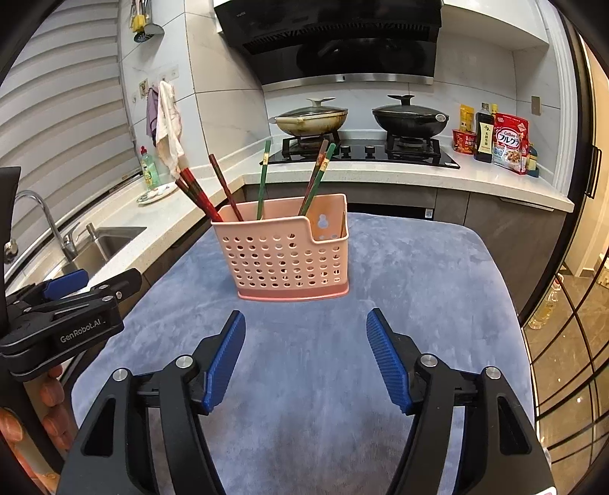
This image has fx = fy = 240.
Operator: Hooking the dark red chopstick seen at column 212, row 158 and towing it leftward across the picture would take it which way, away from the centre or toward the centre?
Robot: away from the centre
Operator: Is there more horizontal room between the dark red chopstick seen at column 212, row 158 and the left edge of the photo than between it and the right edge?
Robot: no
